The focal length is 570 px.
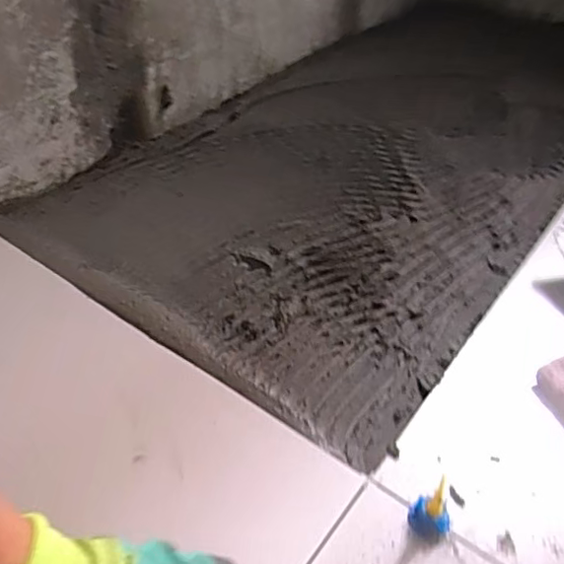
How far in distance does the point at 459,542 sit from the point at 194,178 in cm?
63.6

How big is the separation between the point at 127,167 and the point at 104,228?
15.6 cm

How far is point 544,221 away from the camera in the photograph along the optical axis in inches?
31.30

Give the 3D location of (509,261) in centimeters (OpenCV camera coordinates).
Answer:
(29.4, -2.6, 74.1)

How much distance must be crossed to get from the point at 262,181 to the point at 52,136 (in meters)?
0.310

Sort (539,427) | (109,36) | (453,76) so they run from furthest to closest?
(453,76)
(109,36)
(539,427)

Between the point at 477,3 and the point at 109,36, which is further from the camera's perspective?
the point at 477,3

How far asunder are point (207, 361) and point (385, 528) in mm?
238

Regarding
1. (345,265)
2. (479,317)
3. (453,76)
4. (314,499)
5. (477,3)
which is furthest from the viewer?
(477,3)

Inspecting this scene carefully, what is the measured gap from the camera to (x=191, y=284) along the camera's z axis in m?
0.702

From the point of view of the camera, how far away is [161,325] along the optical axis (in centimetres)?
63.1

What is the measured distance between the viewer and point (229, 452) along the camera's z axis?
0.518 m

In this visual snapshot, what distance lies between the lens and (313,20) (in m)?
1.127

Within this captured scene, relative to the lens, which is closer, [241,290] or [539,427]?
[539,427]

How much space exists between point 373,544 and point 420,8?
130.8 centimetres

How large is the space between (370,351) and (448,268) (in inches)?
7.02

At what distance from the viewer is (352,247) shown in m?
0.761

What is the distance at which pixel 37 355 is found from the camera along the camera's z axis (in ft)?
1.995

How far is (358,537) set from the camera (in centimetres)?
46.5

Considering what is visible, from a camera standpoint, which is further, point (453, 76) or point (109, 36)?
point (453, 76)

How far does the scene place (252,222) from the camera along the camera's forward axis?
0.803 m

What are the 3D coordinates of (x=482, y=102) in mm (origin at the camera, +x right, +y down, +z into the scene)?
(353, -317, 1007)

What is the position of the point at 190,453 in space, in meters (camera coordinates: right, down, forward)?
(-0.082, 0.155, 0.517)
